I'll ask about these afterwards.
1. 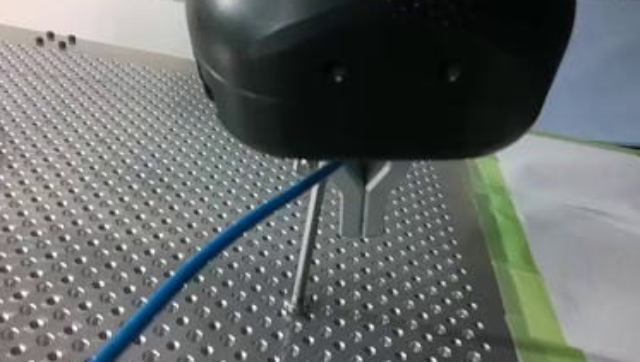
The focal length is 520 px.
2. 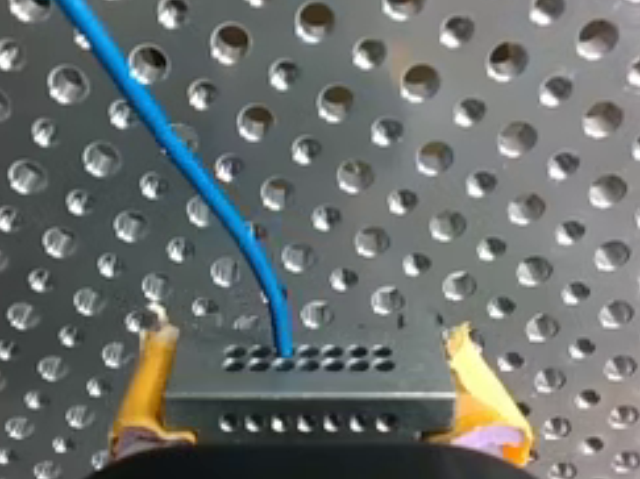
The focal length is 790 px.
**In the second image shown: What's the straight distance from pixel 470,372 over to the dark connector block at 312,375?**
From pixel 470,372 to the dark connector block at 312,375 it is 2.5 cm.

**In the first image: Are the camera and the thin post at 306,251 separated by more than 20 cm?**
Yes.

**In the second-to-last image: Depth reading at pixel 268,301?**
The camera sees pixel 268,301 at a depth of 35.7 cm.

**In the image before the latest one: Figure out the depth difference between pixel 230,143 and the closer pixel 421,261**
The depth of pixel 230,143 exceeds that of pixel 421,261 by 12.3 cm.

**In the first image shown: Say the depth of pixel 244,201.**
Looking through the camera, pixel 244,201 is about 45.5 cm away.

